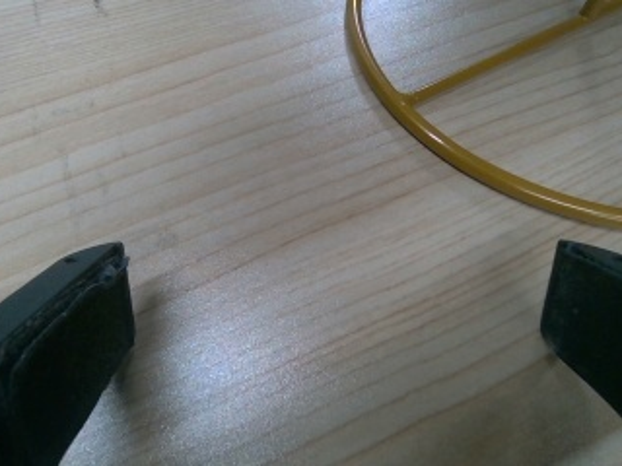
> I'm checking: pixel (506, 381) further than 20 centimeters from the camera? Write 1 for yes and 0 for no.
0
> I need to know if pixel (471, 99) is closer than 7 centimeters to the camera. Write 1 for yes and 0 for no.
0
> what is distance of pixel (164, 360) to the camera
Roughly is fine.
~13 centimeters
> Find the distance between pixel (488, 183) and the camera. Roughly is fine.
~16 centimeters
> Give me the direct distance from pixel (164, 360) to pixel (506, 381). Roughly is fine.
~11 centimeters
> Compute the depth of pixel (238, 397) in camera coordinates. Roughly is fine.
~13 centimeters
